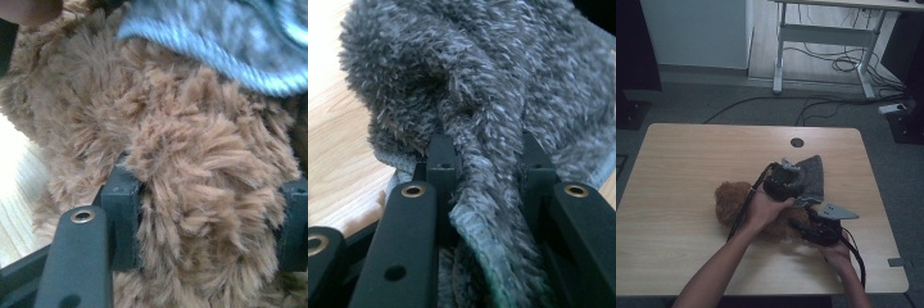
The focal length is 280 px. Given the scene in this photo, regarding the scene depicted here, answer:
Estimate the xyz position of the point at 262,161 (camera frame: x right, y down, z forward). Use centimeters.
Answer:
(3.0, 0.2, 7.5)

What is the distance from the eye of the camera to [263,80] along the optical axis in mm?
91

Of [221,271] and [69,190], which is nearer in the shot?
[221,271]

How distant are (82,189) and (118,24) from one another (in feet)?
0.19

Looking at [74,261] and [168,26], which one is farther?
[168,26]

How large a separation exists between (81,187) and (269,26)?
8.6 centimetres

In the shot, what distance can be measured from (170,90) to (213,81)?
0.02m

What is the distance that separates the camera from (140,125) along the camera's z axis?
0.280 ft

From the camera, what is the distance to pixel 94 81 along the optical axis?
0.10 m

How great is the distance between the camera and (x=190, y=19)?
0.325 ft

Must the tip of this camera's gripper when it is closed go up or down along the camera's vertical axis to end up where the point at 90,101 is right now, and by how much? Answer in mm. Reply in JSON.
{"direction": "up", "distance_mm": 25}

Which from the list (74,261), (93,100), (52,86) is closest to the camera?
(74,261)

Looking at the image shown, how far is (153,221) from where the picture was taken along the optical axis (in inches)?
3.01

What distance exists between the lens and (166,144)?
0.08 meters

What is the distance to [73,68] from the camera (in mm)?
112

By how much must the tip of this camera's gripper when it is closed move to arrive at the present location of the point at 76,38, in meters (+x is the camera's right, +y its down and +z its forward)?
(-0.048, -0.053, 0.001)

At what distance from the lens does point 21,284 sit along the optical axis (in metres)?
0.07

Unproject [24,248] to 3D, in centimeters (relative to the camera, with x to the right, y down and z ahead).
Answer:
(-7.9, 5.8, 17.7)

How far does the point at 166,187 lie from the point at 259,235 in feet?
0.09

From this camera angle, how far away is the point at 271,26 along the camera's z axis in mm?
90

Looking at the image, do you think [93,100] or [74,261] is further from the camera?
[93,100]

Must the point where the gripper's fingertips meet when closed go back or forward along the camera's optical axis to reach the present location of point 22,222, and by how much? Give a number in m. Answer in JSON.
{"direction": "forward", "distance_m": 0.083}

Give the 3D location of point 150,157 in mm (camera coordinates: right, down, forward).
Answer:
(-1, 1, 79)

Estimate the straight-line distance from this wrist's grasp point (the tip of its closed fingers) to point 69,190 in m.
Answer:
0.05

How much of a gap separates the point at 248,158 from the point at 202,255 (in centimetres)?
2.9

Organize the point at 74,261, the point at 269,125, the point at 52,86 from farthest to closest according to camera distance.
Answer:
the point at 52,86 → the point at 269,125 → the point at 74,261

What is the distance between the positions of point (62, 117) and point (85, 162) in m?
0.03
